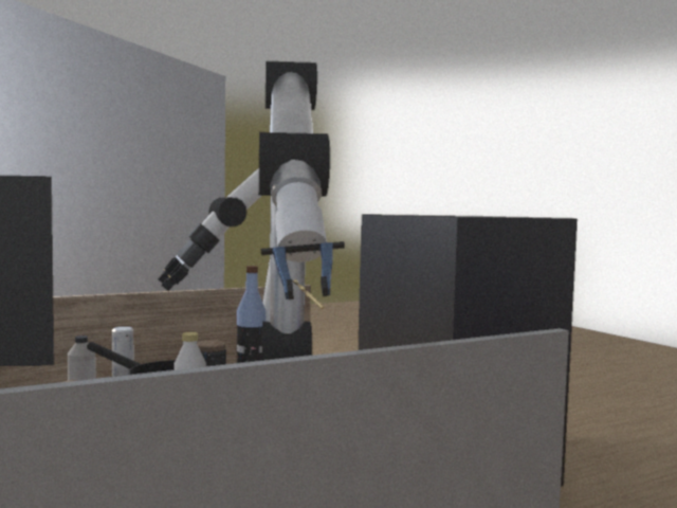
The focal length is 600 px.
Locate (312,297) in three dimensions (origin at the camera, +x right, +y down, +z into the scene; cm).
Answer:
(-3.4, 5.8, 78.0)

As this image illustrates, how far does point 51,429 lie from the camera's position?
706 mm

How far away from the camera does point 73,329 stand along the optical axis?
1.673 metres

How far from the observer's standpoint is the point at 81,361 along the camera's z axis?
1378 mm

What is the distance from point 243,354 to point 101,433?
0.770 meters

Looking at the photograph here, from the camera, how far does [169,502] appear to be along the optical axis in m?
0.790

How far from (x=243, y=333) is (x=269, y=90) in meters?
0.612

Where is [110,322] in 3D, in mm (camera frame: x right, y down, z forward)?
(-678, 203, 1725)

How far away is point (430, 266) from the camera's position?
2.117 m

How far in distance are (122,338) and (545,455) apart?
100.9 centimetres

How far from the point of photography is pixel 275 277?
4.231 feet

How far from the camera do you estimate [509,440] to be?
1.115 meters

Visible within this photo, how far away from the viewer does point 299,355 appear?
4.226 feet

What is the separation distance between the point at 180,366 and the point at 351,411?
398 mm

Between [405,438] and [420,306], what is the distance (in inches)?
47.07

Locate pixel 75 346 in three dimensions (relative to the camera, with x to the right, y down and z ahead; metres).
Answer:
(-0.631, 0.223, 1.389)

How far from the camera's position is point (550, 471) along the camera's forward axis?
117.9 centimetres
